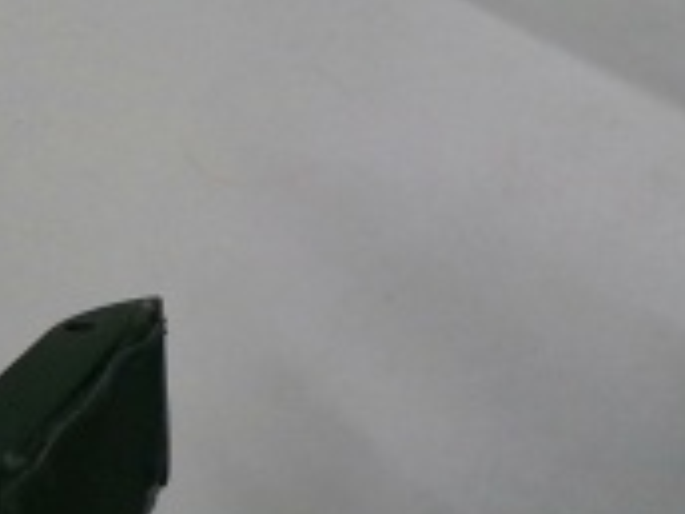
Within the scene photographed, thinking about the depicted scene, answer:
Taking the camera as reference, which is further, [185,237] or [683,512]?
[185,237]

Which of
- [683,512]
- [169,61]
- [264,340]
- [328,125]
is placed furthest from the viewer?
[169,61]

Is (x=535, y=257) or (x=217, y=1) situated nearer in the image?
(x=535, y=257)

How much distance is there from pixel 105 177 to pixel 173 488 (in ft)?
0.252

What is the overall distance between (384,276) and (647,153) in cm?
6.0

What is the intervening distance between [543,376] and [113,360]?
8.5 cm

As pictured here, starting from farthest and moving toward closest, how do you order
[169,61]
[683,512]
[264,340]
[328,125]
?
1. [169,61]
2. [328,125]
3. [264,340]
4. [683,512]

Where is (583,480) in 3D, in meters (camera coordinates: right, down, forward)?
(0.037, 0.035, 0.131)

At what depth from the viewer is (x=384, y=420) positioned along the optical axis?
143mm

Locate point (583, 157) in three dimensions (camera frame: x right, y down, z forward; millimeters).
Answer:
(49, -20, 175)

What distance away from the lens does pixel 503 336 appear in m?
0.150

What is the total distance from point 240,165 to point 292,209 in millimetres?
18

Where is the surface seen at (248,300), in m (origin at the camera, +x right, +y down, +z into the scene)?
(-0.017, 0.008, 0.163)

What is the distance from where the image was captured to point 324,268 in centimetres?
16.5

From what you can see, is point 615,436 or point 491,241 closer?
point 615,436

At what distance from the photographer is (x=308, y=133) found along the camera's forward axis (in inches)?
7.48

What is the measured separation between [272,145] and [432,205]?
4.0 centimetres

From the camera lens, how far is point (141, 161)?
7.54 inches

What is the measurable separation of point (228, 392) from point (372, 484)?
0.101 feet

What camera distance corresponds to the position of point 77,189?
18.8cm

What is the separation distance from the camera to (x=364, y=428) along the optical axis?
5.61 inches

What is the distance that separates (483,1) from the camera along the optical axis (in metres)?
0.212

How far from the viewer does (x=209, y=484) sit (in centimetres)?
14.0
